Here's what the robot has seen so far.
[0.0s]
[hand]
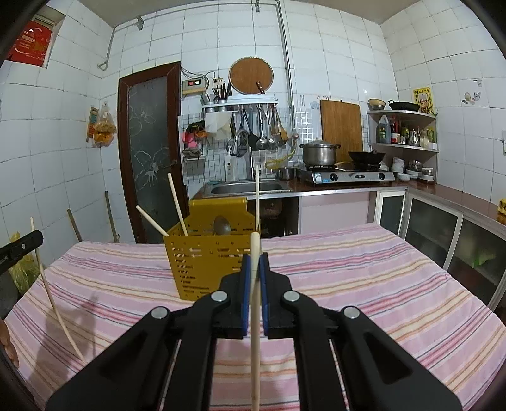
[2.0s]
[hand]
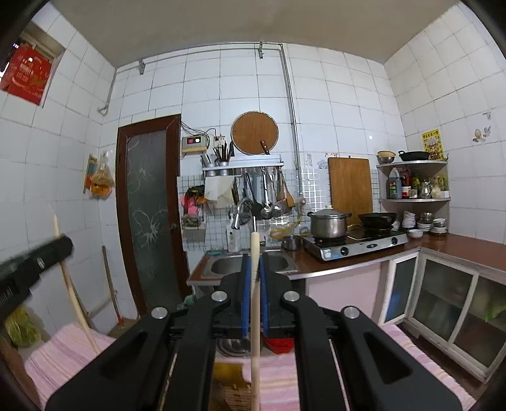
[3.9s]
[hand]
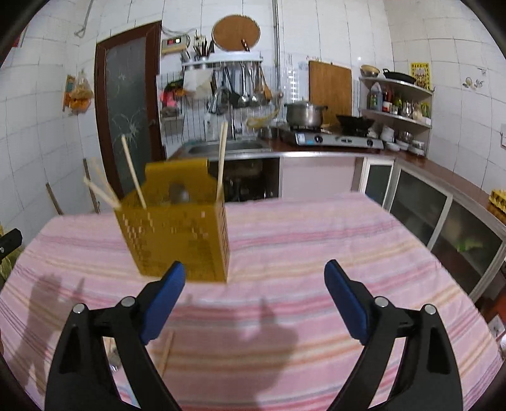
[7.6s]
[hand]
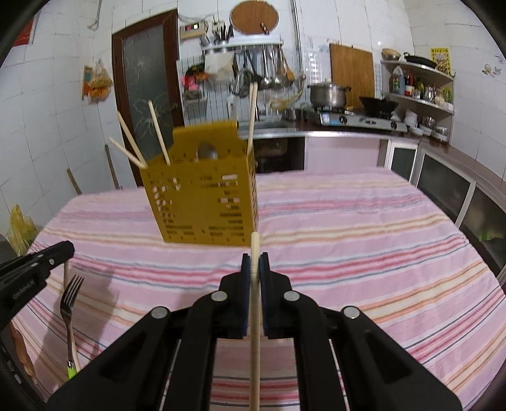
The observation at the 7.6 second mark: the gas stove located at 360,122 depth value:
3 ft.
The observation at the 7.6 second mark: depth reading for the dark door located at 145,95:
4 ft.
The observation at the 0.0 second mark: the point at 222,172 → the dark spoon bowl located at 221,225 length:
4 ft.
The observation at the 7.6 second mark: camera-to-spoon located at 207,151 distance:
1 ft.
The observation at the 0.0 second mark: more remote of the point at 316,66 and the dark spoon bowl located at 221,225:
The point at 316,66.
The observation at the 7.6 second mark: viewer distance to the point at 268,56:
4 ft.
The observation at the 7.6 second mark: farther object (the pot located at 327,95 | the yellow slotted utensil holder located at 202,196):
The pot.
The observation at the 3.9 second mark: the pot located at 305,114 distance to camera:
4 ft.
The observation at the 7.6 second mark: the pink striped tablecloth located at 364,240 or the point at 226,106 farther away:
The point at 226,106.
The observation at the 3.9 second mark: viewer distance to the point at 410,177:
3 ft.
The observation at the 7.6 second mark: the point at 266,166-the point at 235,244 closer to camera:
The point at 235,244.
